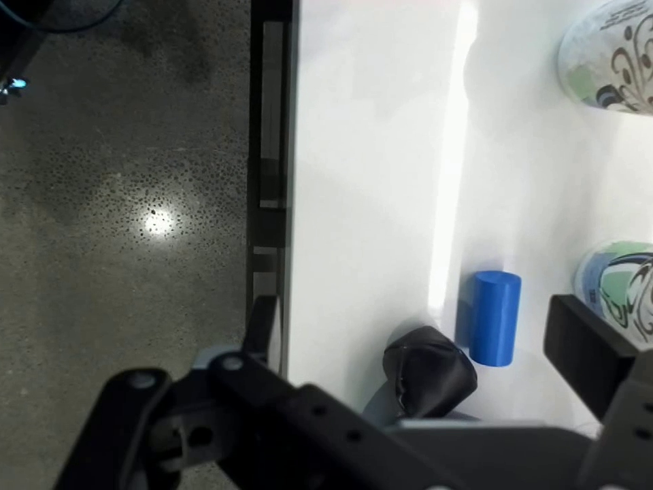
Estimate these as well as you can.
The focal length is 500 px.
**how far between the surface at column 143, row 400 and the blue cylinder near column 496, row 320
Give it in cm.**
29.5 cm

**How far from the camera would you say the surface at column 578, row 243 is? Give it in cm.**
36.9 cm

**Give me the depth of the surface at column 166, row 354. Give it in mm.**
1248 mm

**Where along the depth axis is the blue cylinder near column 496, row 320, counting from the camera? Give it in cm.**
34.9 cm

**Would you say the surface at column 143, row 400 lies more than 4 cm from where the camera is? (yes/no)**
yes

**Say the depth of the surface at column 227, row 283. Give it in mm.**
1225 mm

